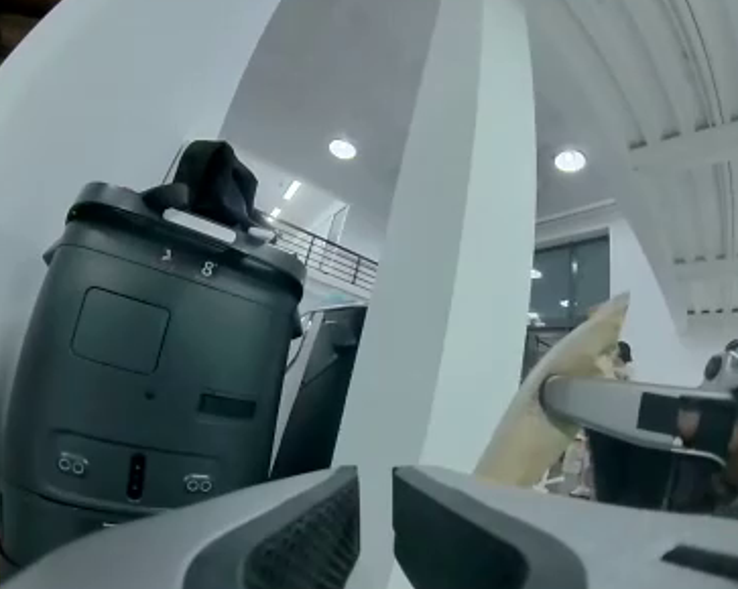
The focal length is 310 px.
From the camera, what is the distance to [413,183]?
0.636 metres

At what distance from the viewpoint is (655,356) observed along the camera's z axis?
3766mm

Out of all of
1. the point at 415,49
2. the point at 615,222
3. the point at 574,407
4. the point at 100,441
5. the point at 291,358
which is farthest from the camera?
the point at 615,222

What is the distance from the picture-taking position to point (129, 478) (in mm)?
405

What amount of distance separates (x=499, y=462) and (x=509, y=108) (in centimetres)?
70.3

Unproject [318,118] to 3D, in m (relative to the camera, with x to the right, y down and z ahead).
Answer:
(-0.854, -2.966, 4.830)

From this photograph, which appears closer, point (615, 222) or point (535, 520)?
point (535, 520)

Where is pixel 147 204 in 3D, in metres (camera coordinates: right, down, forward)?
(-0.361, -0.154, 0.438)

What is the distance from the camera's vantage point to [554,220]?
20.019 feet

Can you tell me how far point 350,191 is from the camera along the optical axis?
6.438 metres

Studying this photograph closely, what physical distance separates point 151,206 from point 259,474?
0.556 meters

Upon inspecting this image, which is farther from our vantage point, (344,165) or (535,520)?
(344,165)

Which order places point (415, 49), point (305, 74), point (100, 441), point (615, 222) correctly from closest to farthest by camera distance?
point (100, 441) < point (415, 49) < point (305, 74) < point (615, 222)

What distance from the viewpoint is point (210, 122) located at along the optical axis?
6.904ft

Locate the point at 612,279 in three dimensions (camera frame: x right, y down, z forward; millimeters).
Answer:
(4479, -366, 4773)

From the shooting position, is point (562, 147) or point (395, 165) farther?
point (395, 165)

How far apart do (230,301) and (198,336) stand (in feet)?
0.294

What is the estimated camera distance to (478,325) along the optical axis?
443mm

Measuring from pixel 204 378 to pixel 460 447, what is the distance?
0.457 metres

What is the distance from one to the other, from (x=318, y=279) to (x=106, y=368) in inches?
221.63

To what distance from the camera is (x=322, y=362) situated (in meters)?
0.951

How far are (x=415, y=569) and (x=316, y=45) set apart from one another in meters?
5.060

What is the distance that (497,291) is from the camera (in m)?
0.477
